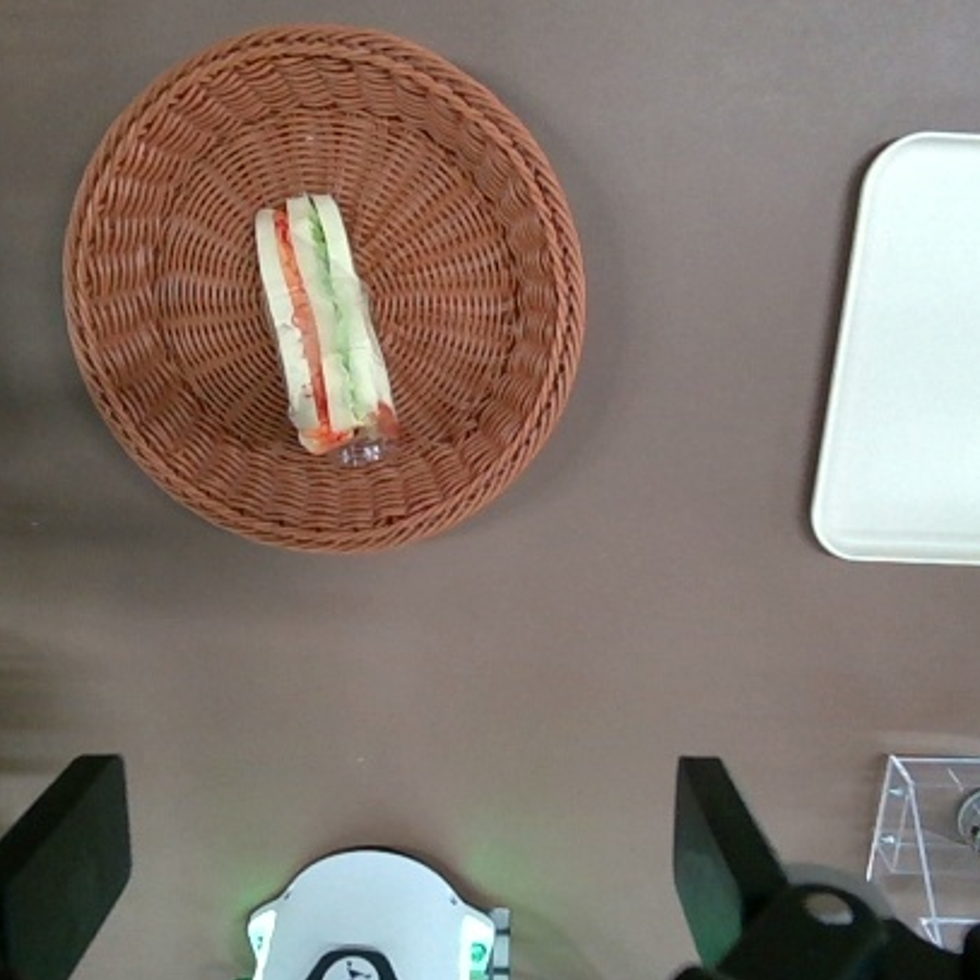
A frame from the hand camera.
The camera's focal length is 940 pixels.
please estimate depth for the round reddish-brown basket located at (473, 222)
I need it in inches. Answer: 21.6 in
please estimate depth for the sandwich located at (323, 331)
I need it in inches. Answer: 19.3 in
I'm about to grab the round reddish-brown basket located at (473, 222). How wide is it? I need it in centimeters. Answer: 29.2 cm
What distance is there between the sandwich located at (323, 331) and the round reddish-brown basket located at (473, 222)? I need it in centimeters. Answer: 12.1 cm
